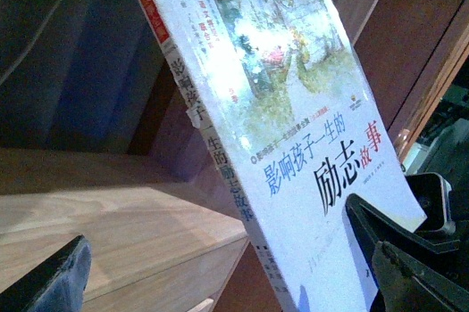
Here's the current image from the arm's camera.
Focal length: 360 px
0.03 m forward along the gripper axis — would that still leave it short of the book near 288,164? (Y/N)
Y
am I lined up on the book near 288,164 to within 0.023 m
(Y/N)
N
